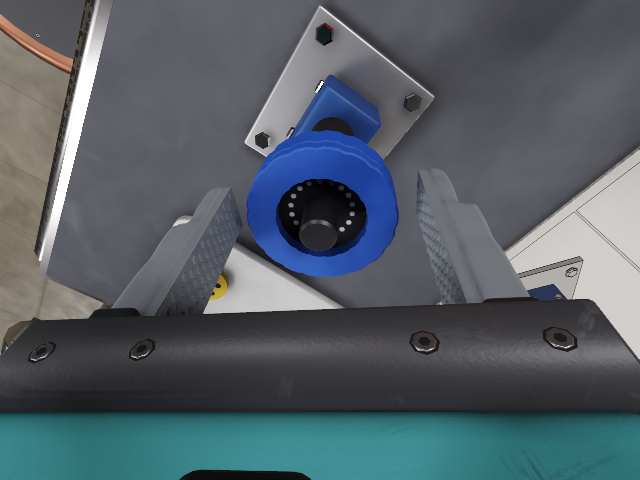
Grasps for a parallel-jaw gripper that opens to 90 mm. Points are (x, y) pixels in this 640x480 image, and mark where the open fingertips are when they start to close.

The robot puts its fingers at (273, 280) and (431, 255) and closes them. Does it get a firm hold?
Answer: No

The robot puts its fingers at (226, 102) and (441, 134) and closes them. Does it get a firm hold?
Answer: No

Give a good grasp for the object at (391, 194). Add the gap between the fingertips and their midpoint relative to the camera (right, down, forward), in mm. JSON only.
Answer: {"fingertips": [[230, 184], [418, 209]], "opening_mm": 82, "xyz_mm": [2, -19, 152]}

